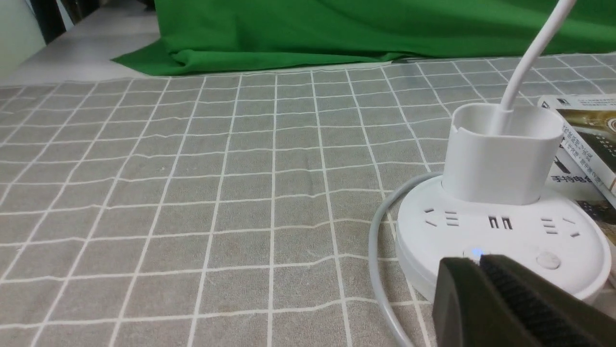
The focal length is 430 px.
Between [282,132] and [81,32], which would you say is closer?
[282,132]

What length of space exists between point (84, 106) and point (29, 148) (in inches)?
4.07

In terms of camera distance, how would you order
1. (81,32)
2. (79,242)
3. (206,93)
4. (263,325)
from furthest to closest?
1. (81,32)
2. (206,93)
3. (79,242)
4. (263,325)

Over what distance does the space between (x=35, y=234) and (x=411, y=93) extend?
0.43 metres

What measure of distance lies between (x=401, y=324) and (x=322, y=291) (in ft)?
0.19

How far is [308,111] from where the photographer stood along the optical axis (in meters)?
0.52

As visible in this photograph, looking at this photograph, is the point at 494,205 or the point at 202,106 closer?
the point at 494,205

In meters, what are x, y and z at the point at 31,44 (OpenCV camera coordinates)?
(-0.534, -0.258, 0.837)

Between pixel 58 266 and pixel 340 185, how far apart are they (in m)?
0.24

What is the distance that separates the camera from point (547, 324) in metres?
0.09

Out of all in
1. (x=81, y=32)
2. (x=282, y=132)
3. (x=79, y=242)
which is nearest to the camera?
(x=79, y=242)

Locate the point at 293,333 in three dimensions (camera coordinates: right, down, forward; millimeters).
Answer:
(-10, 98, 278)

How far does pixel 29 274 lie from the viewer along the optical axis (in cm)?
33.5

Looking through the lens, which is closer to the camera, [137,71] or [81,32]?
[137,71]

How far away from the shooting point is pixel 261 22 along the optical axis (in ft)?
2.08

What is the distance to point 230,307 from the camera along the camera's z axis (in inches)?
11.70

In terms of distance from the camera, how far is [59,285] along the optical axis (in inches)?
12.75

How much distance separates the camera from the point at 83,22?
90.1 centimetres

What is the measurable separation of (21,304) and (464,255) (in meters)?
0.31

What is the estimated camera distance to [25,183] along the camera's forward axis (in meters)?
0.44

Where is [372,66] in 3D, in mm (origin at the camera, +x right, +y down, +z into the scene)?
(90, -160, 623)

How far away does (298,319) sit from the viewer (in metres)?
0.29

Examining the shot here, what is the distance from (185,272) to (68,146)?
265 mm
